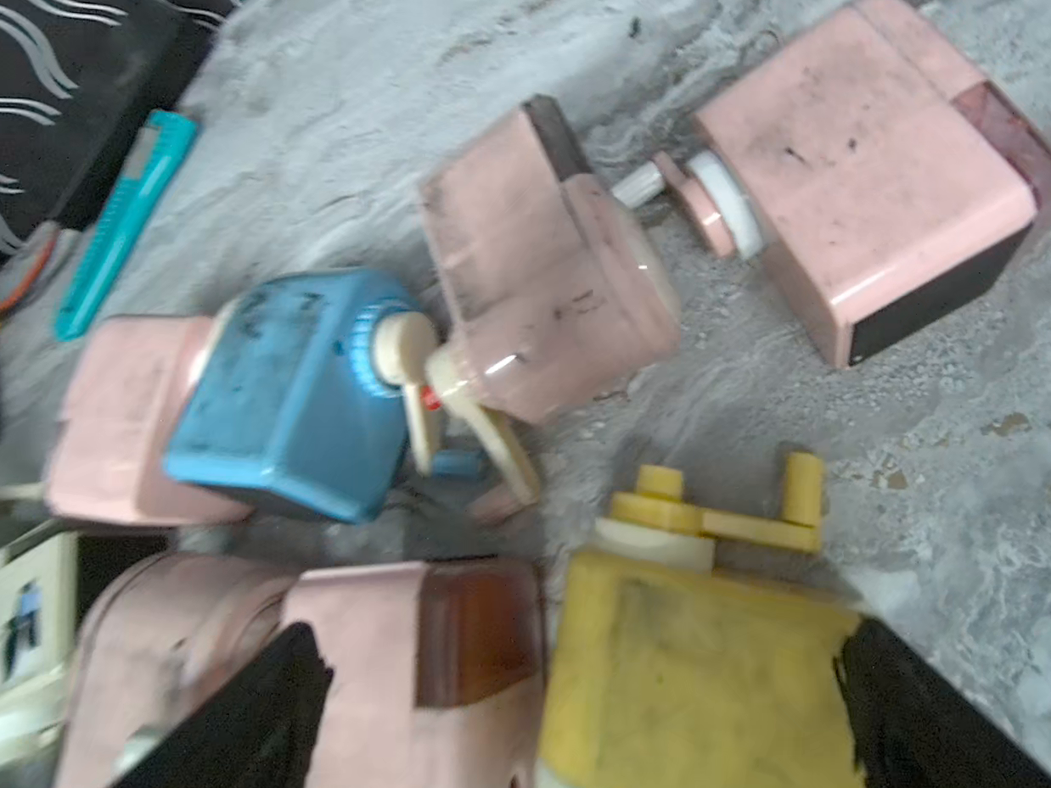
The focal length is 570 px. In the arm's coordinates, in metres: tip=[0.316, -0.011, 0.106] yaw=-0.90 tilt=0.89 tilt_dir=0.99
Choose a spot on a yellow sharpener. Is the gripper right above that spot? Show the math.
Yellow sharpener: pixel (699, 672)
Going straight down, the gripper lands at: (667, 634)
Gap right in the picture ≈ 0.007 m
Gap up in the picture ≈ -0.007 m
Picture right, in the arm's axes = (cos(yaw), sin(yaw)) = (cos(-0.90), sin(-0.90)) = (0.622, -0.783)
Picture up, in the arm's axes = (-sin(yaw), cos(yaw)) = (0.783, 0.622)
Move = gap right × picture right + gap up × picture up = 0.007 × (0.622, -0.783) + (-0.007) × (0.783, 0.622) = (-0.001, -0.010) m
Target = tip + move = (0.316, -0.011) + (-0.001, -0.010) = (0.315, -0.021) m
Length of the move = √((-0.001)² + (-0.010)²) = 0.010 m
Lined up (within 0.02 m)? 0.010 < 0.02, so yes
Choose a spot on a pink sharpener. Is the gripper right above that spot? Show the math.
Pink sharpener: pixel (415, 714)
Going straight down, the gripper lands at: (667, 634)
Gap right in the picture ≈ -0.065 m
Gap up in the picture ≈ -0.020 m
Picture right, in the arm's axes = (cos(yaw), sin(yaw)) = (cos(-0.90), sin(-0.90)) = (0.622, -0.783)
Picture up, in the arm's axes = (-sin(yaw), cos(yaw)) = (0.783, 0.622)
Move = gap right × picture right + gap up × picture up = -0.065 × (0.622, -0.783) + (-0.020) × (0.783, 0.622) = (-0.056, 0.038) m
Target = tip + move = (0.316, -0.011) + (-0.056, 0.038) = (0.260, 0.027) m
Length of the move = √((-0.056)² + 0.038²) = 0.068 m
Lined up (within 0.02 m)? 0.068 ≥ 0.02, so no
